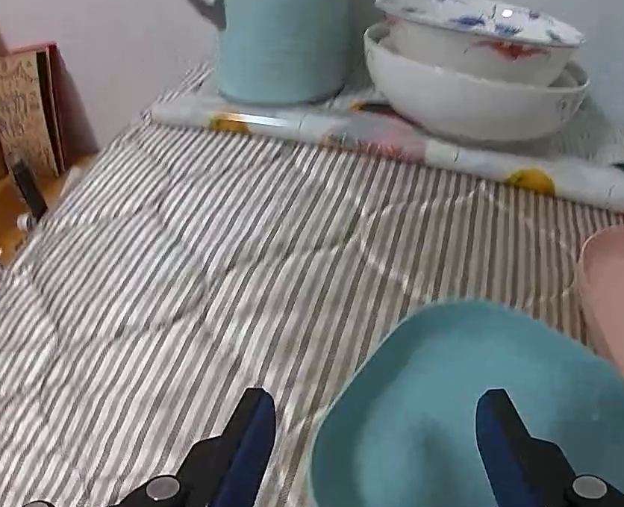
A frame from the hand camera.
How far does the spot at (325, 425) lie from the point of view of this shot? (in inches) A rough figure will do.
7 inches.
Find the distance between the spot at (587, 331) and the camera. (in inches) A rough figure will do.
9 inches.
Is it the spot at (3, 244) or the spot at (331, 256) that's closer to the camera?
The spot at (331, 256).
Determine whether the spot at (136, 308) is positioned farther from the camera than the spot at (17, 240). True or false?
False.
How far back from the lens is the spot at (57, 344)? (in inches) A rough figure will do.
10 inches.
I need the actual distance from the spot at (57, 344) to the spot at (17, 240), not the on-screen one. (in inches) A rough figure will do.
17 inches.
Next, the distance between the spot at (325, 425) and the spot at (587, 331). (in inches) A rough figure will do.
7 inches.
